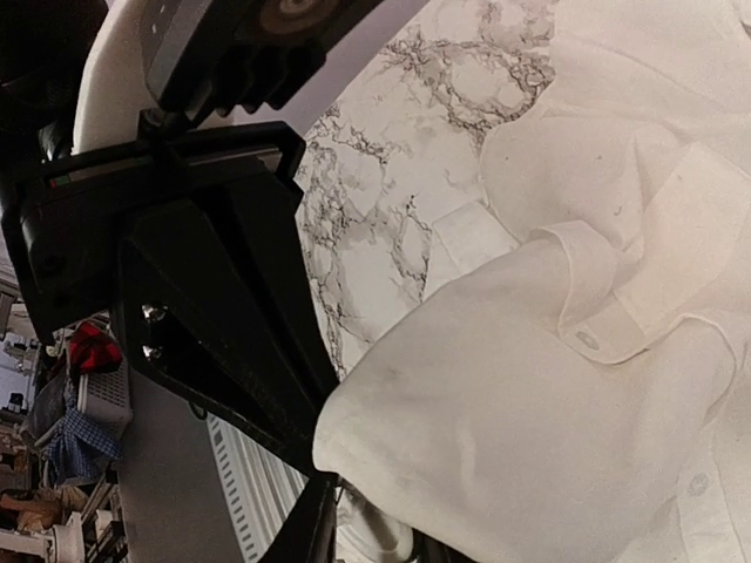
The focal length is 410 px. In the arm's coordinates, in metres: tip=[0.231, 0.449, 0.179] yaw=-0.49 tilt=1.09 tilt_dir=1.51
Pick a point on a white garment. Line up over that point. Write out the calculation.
White garment: pixel (631, 204)
Going straight down, the gripper lands at: (370, 483)
Offset right in the image ~ 0.088 m
Offset up in the image ~ 0.123 m
Image right, in the arm's axes = (cos(yaw), sin(yaw)) = (cos(-0.49), sin(-0.49)) = (0.882, -0.471)
Image up, in the arm's axes = (-sin(yaw), cos(yaw)) = (0.471, 0.882)
Move = offset right * image right + offset up * image up = 0.088 * (0.882, -0.471) + 0.123 * (0.471, 0.882) = (0.136, 0.067) m
Goal = tip + move = (0.231, 0.449) + (0.136, 0.067) = (0.367, 0.516) m
Length of the move = sqrt(0.136**2 + 0.067**2) = 0.152 m
Already lined up (within 0.02 m)? 0.152 >= 0.02, so no
